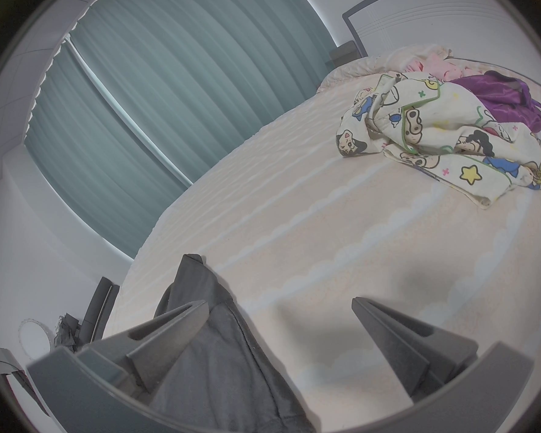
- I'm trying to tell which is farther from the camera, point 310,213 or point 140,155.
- Point 140,155.
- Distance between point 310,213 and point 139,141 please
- 64.6 inches.
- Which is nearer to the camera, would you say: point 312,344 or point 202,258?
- Point 312,344.
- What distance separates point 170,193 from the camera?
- 55.1 inches.
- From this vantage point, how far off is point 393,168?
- 6.0 inches.
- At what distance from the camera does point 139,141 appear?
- 42.6 inches.
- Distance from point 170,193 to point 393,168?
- 66.7 inches.
